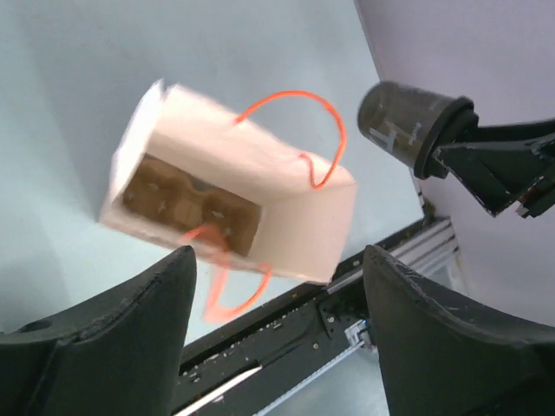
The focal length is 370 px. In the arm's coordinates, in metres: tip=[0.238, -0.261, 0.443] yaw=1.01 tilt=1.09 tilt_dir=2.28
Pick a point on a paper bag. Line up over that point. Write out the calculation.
Paper bag: pixel (205, 169)
Spot straight below the gripper: (132, 257)
Offset right in the picture ≈ 0.073 m
Offset up in the picture ≈ 0.113 m
Picture right, in the arm's axes = (cos(yaw), sin(yaw)) = (cos(1.01), sin(1.01)) = (0.532, 0.847)
Picture up, in the arm's axes = (-sin(yaw), cos(yaw)) = (-0.847, 0.532)
Move = offset right * picture right + offset up * picture up = 0.073 * (0.532, 0.847) + 0.113 * (-0.847, 0.532) = (-0.057, 0.122) m
New position = tip + move = (0.238, -0.261) + (-0.057, 0.122) = (0.181, -0.139) m
Distance to move = sqrt((-0.057)^2 + 0.122^2) = 0.135 m
Lined up before moving (within 0.02 m)? 0.135 >= 0.02, so no
